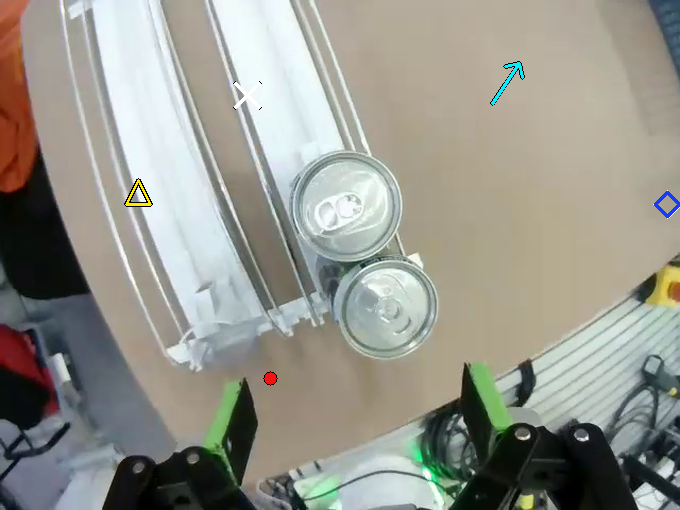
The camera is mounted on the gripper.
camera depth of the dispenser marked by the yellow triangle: 296 mm
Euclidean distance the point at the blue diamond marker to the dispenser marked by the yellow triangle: 630 mm
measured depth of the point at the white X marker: 296 mm
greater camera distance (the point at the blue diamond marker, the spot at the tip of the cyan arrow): the point at the blue diamond marker
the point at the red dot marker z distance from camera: 349 mm
